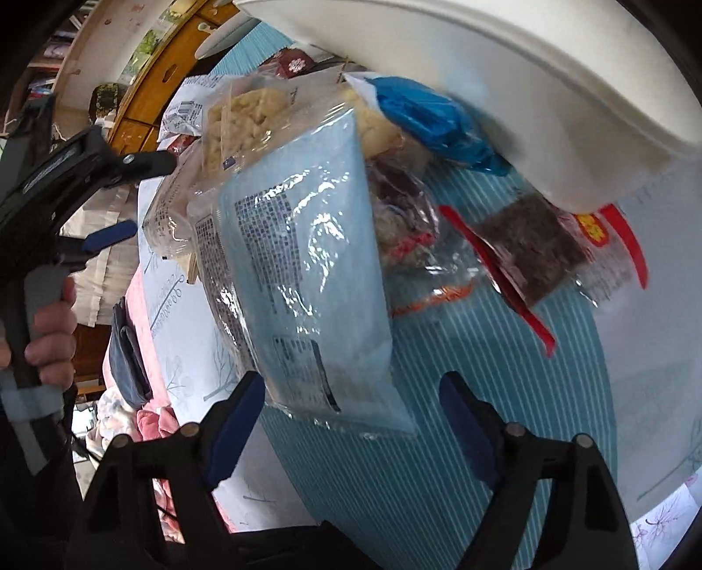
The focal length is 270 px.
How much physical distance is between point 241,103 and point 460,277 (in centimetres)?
17.5

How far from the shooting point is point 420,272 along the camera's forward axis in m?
0.111

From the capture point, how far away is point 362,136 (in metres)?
0.111

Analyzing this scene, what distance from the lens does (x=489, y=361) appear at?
0.384ft

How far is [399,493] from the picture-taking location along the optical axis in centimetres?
14.0

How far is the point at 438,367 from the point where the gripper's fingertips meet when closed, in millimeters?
43

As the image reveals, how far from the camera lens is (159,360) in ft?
0.996

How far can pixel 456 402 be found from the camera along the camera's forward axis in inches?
3.50

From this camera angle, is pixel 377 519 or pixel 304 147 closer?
pixel 304 147

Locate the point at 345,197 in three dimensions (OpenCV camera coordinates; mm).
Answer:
(-3, -37, 90)

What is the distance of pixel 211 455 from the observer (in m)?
0.060

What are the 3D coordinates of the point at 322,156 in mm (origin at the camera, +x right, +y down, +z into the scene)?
(-11, -53, 88)

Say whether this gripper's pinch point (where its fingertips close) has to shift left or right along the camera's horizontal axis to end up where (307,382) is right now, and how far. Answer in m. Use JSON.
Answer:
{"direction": "left", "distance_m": 0.023}

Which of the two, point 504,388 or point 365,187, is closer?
point 365,187

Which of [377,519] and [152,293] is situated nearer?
[377,519]

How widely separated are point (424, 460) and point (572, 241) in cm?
13.8

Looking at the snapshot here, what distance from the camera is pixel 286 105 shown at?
0.452ft

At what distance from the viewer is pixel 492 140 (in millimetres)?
97

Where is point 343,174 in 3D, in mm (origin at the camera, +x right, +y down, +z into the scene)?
(-3, -45, 88)

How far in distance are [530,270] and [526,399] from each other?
6.7cm

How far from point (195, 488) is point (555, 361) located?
14.8cm

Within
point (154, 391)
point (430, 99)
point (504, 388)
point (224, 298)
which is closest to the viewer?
point (430, 99)

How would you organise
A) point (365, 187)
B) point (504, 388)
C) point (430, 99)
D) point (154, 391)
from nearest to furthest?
1. point (430, 99)
2. point (365, 187)
3. point (504, 388)
4. point (154, 391)

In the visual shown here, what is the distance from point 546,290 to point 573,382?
57 millimetres

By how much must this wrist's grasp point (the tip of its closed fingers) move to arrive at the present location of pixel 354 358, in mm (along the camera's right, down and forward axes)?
(0, -13, -17)

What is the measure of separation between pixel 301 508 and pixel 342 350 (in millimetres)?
181

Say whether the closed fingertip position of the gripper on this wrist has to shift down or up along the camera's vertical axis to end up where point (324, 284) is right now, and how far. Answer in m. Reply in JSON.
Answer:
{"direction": "up", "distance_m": 0.043}
